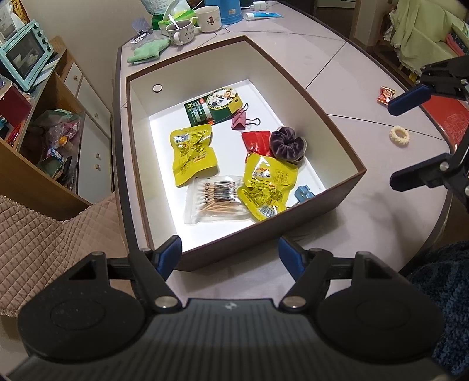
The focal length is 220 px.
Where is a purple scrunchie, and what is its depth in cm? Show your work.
Location: (286, 144)
Edges: (269, 139), (306, 150)
Size in pixels = √((306 − 269)² + (150 − 139)²) = 39 px
Real size ≈ 6.0 cm
Distance = focal length × real size ÷ size in pixels = 220 × 6.0 ÷ 39 = 33.8 cm
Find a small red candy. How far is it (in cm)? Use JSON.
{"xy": [386, 95], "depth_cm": 38.7}
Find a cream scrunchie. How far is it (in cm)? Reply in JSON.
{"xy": [399, 135], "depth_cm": 35.0}
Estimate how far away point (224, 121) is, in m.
0.408
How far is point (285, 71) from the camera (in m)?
0.293
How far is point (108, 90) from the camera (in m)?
1.264
